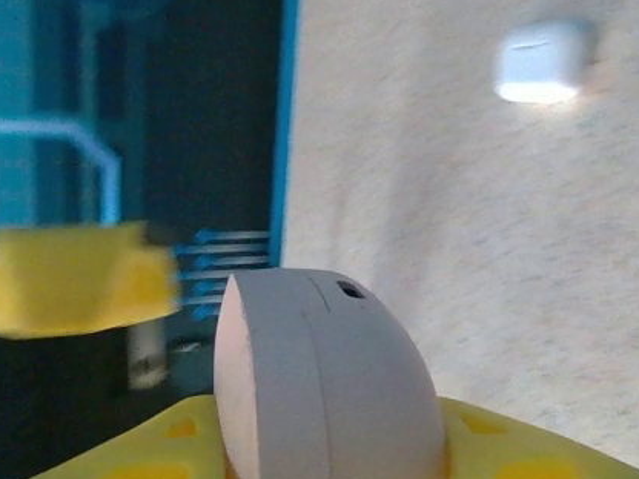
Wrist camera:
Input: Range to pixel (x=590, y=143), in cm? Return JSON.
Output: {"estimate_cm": 32.6}
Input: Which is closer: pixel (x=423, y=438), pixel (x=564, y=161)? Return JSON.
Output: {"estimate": "pixel (x=423, y=438)"}
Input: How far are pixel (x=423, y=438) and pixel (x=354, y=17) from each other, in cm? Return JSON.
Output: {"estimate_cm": 55.9}
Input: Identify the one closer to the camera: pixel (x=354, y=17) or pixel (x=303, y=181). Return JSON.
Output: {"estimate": "pixel (x=354, y=17)"}
